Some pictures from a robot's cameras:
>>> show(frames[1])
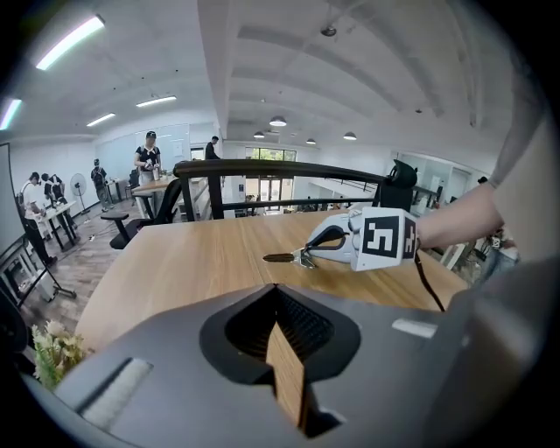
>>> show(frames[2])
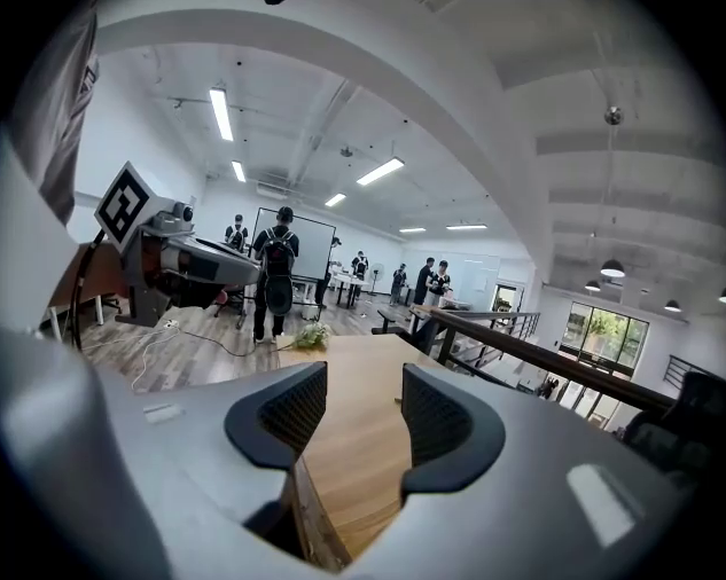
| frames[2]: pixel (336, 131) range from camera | 258.9 centimeters. |
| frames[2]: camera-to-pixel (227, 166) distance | 365.2 centimeters. |
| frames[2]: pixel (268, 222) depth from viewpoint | 223.9 centimeters. |
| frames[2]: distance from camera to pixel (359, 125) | 238.9 centimeters. |
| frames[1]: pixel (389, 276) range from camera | 31.6 centimeters. |
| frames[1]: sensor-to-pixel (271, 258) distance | 37.9 centimeters. |
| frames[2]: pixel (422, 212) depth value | 602.5 centimeters. |
